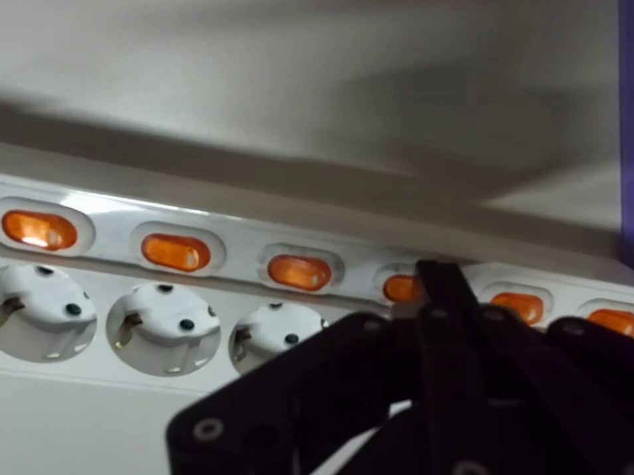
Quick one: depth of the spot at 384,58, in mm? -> Its depth is about 175 mm.
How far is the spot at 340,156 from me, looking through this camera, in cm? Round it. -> 19 cm.
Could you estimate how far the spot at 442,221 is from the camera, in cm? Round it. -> Depth: 20 cm.
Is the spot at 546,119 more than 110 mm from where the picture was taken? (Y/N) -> Y
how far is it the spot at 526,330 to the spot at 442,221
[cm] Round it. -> 9 cm
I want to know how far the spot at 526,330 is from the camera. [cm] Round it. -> Approximately 12 cm.
